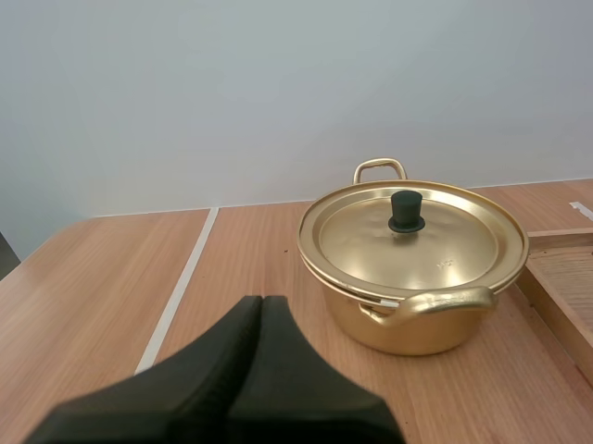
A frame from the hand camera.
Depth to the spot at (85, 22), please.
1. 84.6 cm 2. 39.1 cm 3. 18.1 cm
2
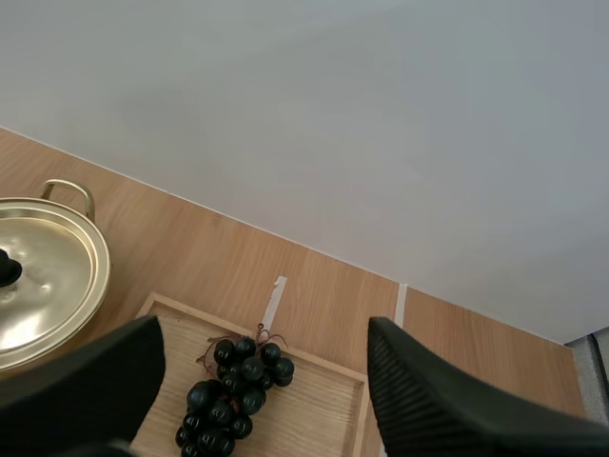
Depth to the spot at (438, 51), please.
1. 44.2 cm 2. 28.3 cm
2
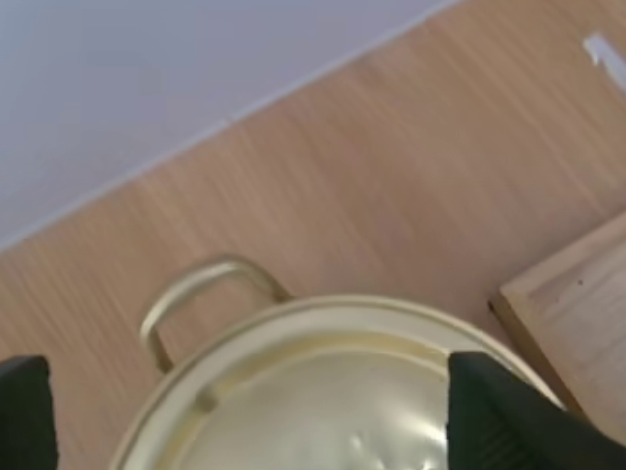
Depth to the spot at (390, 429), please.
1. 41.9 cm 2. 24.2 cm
2
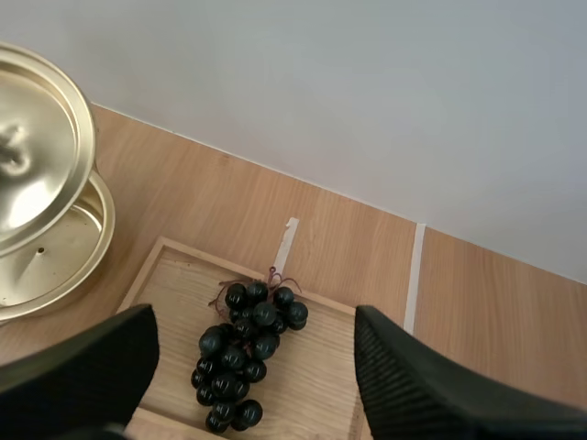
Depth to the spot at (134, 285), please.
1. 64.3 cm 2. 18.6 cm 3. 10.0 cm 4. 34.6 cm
4
